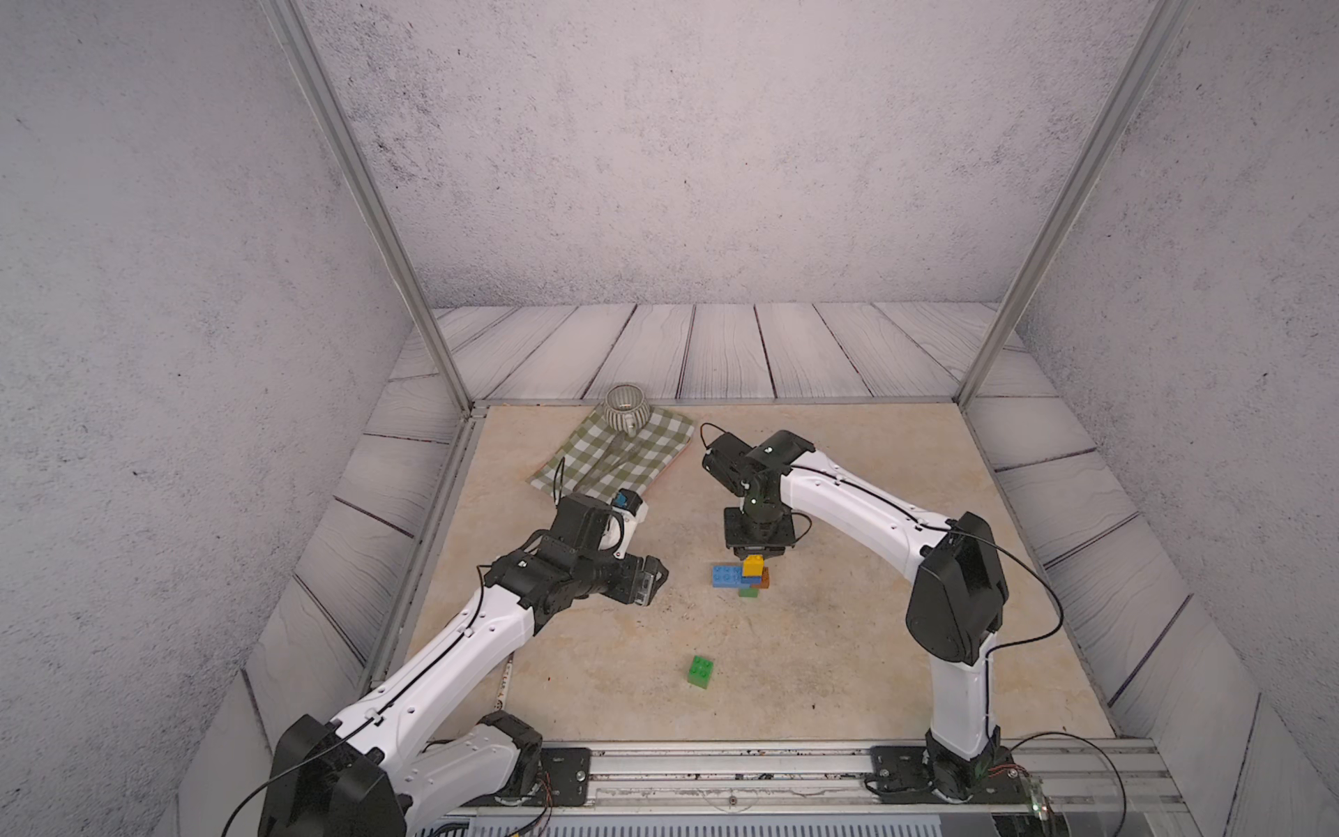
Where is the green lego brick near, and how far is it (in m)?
(700, 671), 0.812 m
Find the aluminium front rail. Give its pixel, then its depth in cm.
(658, 783), 75.1 cm
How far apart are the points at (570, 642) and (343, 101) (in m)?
0.915
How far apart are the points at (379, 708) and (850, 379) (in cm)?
108.9
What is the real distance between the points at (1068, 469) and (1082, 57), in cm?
63.9
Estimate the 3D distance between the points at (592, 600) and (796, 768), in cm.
38.9
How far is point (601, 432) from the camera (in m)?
1.166
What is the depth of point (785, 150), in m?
0.863
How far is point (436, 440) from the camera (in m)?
1.155
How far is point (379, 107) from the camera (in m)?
0.810
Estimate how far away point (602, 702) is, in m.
0.818
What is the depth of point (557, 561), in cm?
61.6
